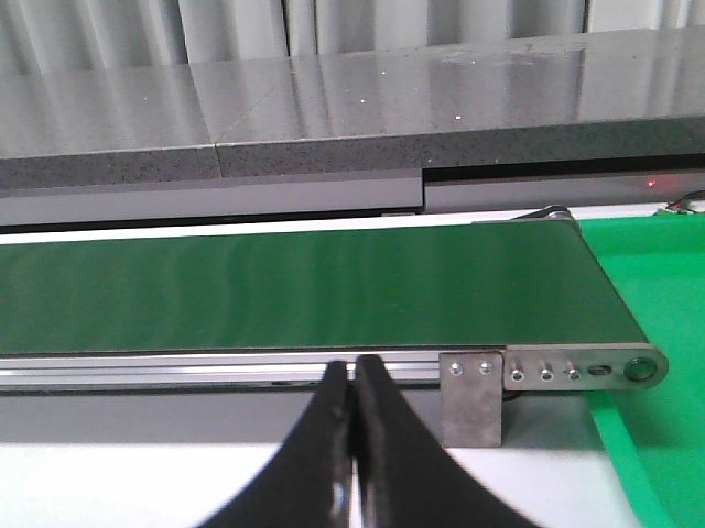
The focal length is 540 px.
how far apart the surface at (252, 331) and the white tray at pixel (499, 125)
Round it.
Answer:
not in this picture
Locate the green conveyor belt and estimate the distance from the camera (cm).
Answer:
(297, 286), 36 centimetres
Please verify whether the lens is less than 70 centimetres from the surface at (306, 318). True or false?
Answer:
true
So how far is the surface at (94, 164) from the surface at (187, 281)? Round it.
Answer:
31 centimetres
